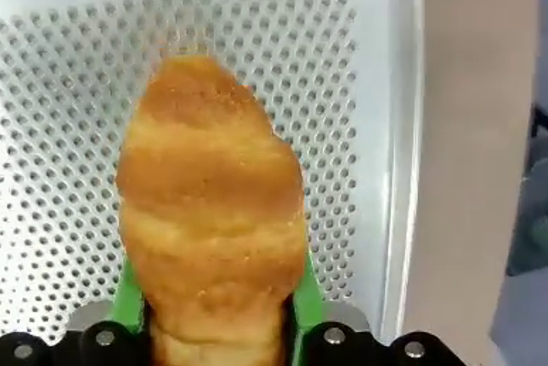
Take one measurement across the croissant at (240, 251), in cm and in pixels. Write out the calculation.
Physical size: about 4.1 cm
Opposite edges: (131, 260), (306, 246)
Size in pixels = sqrt((306 - 131)^2 + (260 - 246)^2) = 176 px
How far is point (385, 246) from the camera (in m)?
0.268
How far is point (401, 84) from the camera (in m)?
0.237
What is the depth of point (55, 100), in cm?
22.2
